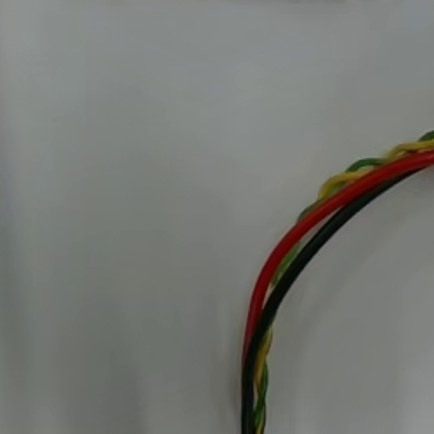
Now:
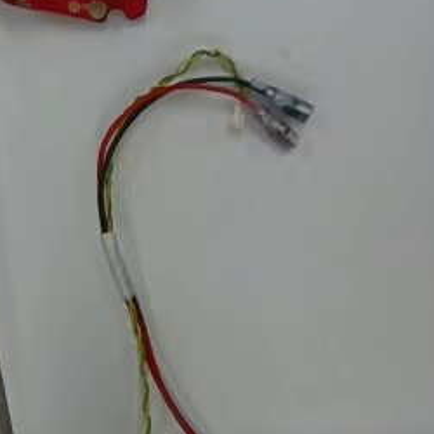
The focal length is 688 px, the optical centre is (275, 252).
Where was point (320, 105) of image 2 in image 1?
out of view
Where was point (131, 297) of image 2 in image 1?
out of view
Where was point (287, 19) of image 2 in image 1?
out of view
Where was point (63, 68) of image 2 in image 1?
[193, 76]
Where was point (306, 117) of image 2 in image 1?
out of view
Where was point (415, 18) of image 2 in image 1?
out of view
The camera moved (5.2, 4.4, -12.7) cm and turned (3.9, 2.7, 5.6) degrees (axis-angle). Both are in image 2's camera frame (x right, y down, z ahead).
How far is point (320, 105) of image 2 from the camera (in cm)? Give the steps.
Match in image 1: out of view, so can't triangulate
Depth by eye ≈ 23.0 cm
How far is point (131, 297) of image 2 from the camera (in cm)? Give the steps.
Match in image 1: out of view, so can't triangulate
Depth by eye ≈ 24.2 cm
